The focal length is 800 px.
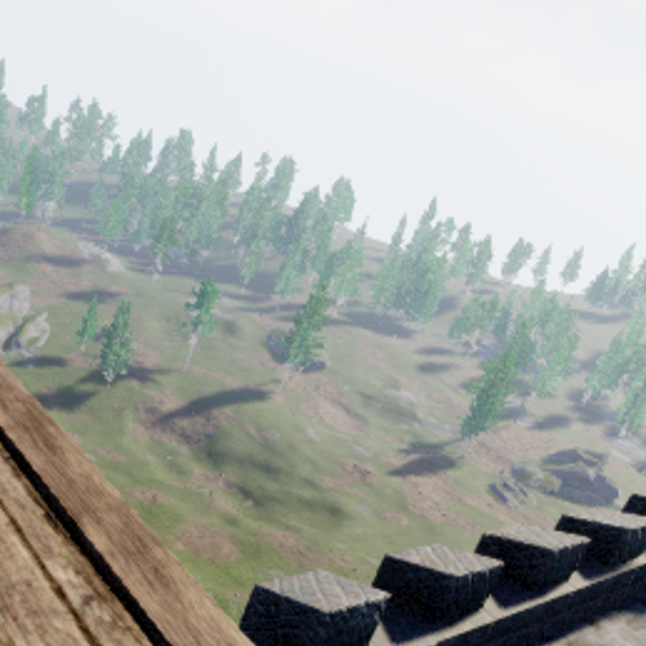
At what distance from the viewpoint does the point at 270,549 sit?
6561 centimetres

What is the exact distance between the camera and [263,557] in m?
64.1

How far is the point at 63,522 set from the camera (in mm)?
2493

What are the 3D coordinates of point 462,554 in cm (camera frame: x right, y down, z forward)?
(215, 387, 1372)

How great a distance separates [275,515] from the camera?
7541 cm

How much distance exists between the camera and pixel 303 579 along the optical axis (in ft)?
37.6

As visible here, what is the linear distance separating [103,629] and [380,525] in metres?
78.6

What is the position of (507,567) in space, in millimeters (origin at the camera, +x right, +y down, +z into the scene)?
(3136, 4448, 15123)

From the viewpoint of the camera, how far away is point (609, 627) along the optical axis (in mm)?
16937

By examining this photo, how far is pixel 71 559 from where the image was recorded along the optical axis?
7.72ft

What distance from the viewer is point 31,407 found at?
3.07m

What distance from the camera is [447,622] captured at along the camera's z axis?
1293 centimetres

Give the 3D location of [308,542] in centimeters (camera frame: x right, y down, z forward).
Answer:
(-177, 1895, 6858)
